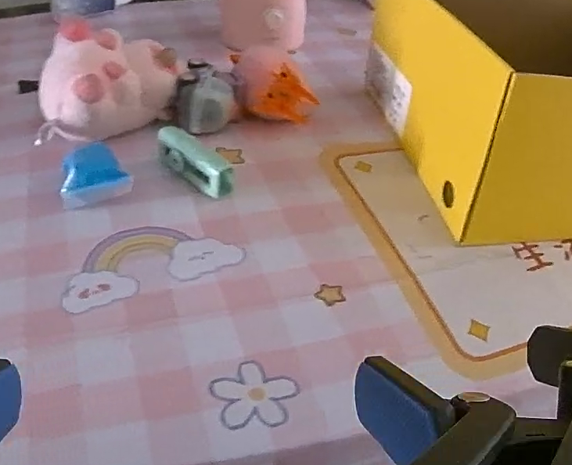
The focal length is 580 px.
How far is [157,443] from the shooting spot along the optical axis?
0.237m

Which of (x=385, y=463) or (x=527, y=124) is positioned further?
(x=527, y=124)

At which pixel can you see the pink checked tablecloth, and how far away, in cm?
(48, 304), 29.0 cm

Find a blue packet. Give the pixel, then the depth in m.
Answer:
[96,174], 0.347 m

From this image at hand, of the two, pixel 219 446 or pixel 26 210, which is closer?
pixel 219 446

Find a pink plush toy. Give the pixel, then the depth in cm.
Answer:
(102, 84), 36.9 cm

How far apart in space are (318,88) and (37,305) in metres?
0.318

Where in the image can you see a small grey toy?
(206,104)

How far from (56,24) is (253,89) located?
0.322 metres

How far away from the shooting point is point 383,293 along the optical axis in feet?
1.053

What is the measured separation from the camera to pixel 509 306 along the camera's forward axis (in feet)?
1.055

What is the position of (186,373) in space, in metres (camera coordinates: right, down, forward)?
(-0.046, 0.066, 0.268)

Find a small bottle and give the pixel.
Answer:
(102, 0)

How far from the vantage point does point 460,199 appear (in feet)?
1.148

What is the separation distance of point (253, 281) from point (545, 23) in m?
0.388

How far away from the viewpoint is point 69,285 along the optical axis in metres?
0.302

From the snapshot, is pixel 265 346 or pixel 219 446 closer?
pixel 219 446

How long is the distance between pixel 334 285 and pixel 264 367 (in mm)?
69

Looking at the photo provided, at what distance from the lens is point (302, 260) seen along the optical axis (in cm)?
33.5

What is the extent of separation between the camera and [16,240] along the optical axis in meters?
0.325

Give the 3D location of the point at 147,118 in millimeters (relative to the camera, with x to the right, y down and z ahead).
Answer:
(-101, -84, 416)

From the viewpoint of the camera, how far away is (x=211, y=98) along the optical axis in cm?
40.8
